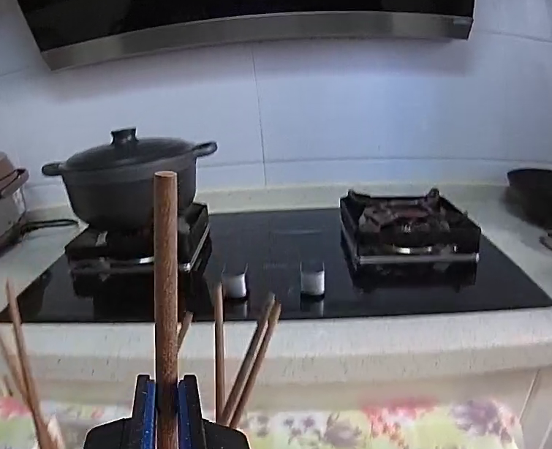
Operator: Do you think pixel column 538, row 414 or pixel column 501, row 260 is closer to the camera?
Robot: pixel column 538, row 414
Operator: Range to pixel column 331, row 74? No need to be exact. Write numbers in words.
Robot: ninety-six centimetres
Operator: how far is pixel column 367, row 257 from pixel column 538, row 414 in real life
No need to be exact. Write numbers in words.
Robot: thirty-six centimetres
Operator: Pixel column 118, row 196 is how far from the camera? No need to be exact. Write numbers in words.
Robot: sixty-five centimetres
